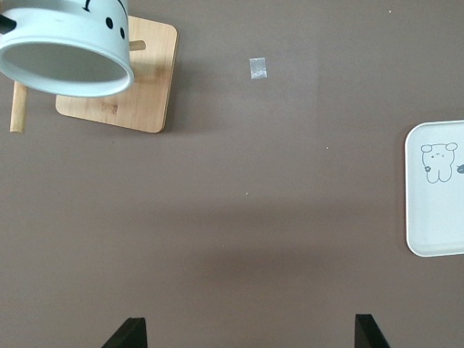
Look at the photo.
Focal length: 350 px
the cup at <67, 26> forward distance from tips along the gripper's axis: 4 inches
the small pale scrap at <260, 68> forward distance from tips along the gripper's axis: 15 inches
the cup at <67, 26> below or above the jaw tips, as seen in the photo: above
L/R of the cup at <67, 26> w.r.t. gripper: left
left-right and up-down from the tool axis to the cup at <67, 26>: left: 5 inches, then up: 7 inches
